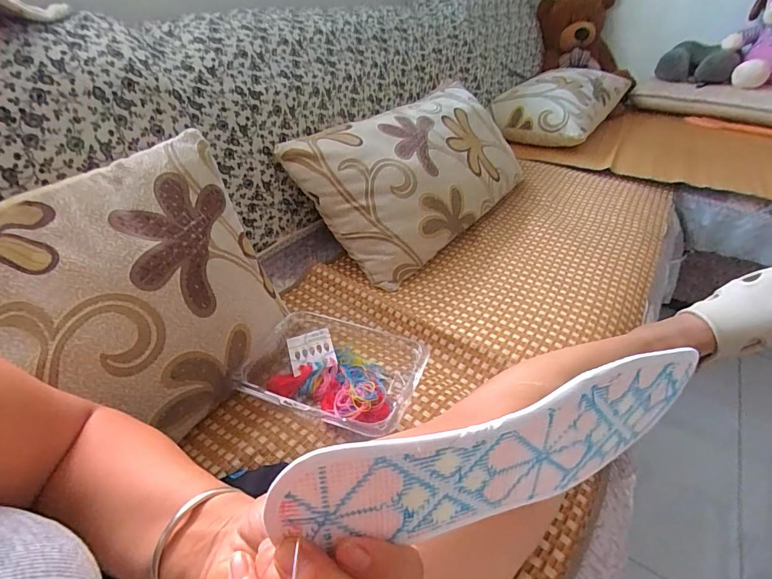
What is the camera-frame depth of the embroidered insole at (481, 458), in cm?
20.0
